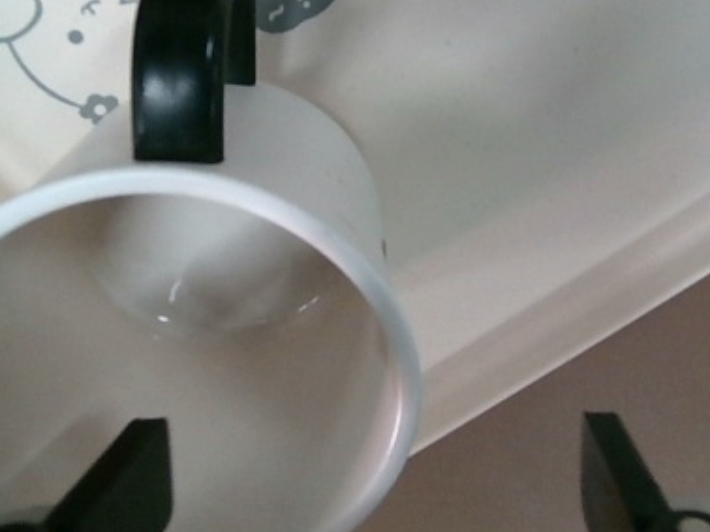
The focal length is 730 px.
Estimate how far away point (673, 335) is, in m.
0.250
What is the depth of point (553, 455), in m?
0.261
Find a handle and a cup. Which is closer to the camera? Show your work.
Handle: at (196, 17), depth: about 12.9 cm
Cup: at (213, 296), depth: about 21.6 cm
Comparison: 12.9 < 21.6
Closer: handle
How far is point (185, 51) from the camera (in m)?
0.127
